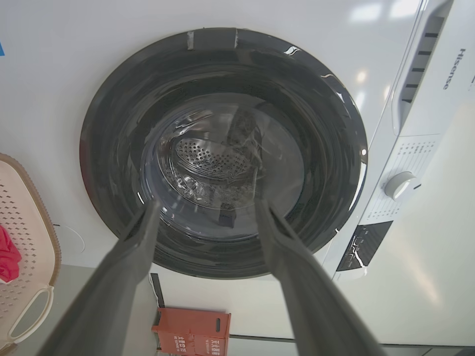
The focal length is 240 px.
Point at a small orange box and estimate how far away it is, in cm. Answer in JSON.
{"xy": [191, 335], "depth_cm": 140.8}
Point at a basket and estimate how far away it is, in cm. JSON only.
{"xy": [23, 222], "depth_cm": 47.0}
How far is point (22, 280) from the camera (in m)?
0.473
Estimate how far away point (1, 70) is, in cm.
39.2
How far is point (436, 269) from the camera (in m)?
0.608
